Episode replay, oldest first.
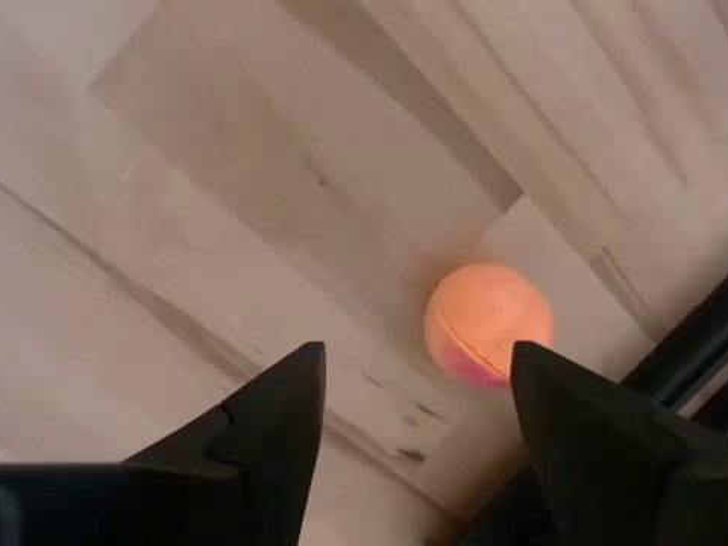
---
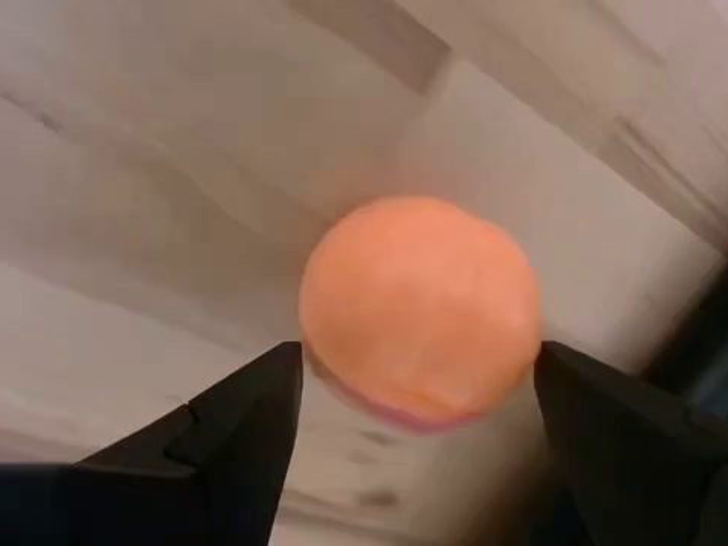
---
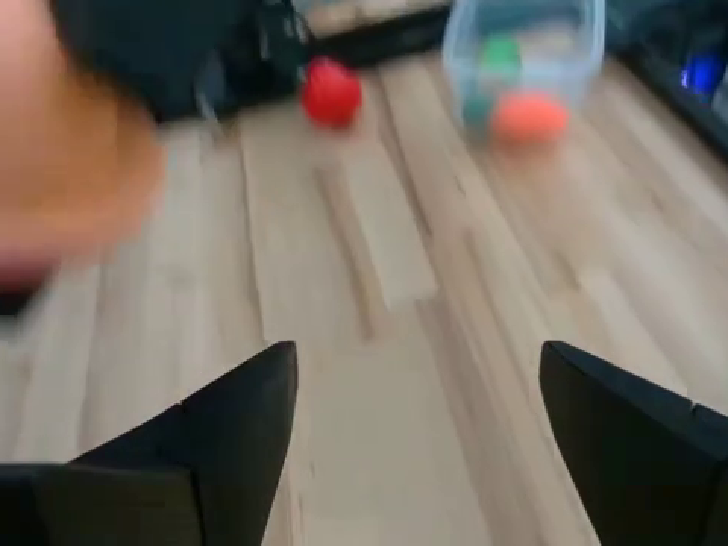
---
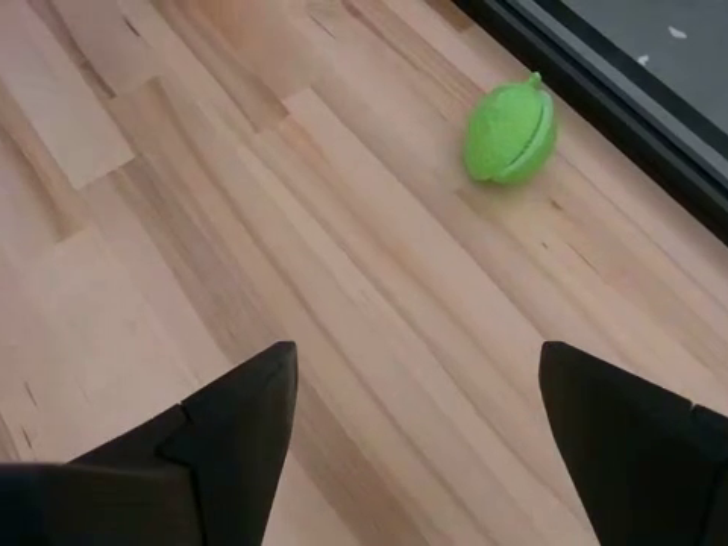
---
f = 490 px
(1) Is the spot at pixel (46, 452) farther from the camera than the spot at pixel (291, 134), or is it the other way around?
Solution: spot at pixel (291, 134)
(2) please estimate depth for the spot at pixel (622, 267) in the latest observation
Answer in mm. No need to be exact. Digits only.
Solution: 286
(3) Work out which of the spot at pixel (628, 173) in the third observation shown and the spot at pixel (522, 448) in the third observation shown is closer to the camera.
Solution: spot at pixel (522, 448) in the third observation shown
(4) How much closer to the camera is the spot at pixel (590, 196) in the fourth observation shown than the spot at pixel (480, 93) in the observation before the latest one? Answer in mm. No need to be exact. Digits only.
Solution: 96
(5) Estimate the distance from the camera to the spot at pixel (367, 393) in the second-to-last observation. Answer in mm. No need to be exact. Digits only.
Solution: 327
